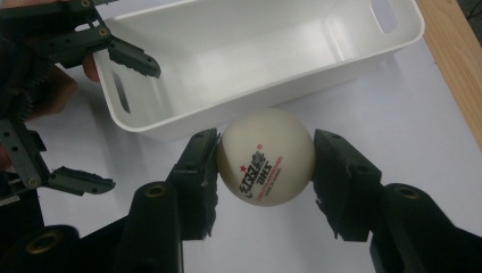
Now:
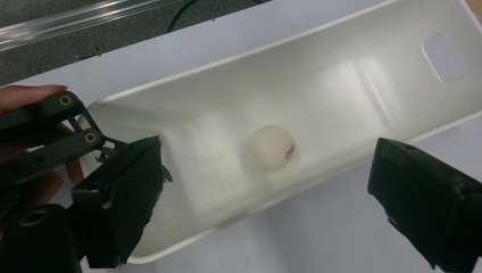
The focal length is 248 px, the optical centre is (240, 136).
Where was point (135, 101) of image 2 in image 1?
[136, 22]
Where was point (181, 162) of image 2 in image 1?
[170, 90]
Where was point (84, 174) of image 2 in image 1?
[96, 65]
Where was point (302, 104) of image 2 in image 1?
[275, 51]
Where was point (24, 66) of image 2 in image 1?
hidden
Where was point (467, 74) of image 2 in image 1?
[397, 23]
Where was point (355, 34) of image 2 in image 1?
out of view
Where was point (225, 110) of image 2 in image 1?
[210, 52]
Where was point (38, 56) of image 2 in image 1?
hidden
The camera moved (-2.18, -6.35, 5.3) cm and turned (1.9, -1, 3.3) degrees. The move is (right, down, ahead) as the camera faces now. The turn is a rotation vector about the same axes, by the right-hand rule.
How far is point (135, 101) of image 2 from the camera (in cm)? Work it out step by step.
Match in image 1: (136, 22)
Lens distortion: small
With the camera's turn undone = (136, 22) rotated by (-1.9, 1, -3.3) degrees = (136, 38)
Shift in y = 38 - 101 = -63 px
Pixels from centre = 38 - 136 = -98 px
Depth = (focal length * move down - pixels from centre * move ahead) / shift = (248 * (-6.35) - (-98) * 5.3) / (-63) = (-1574.8 - (-519.4)) / (-63) = -1055.4 / (-63) = 16.8 cm
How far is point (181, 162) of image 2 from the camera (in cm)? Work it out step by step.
Match in image 1: (170, 90)
Lens distortion: small
With the camera's turn undone = (170, 90) rotated by (-1.9, 1, -3.3) degrees = (173, 103)
Shift in y = 103 - 162 = -59 px
Pixels from centre = 103 - 136 = -33 px
Depth = (focal length * move down - pixels from centre * move ahead) / shift = (248 * (-6.35) - (-33) * 5.3) / (-59) = (-1574.8 - (-174.9)) / (-59) = -1399.9 / (-59) = 23.7 cm
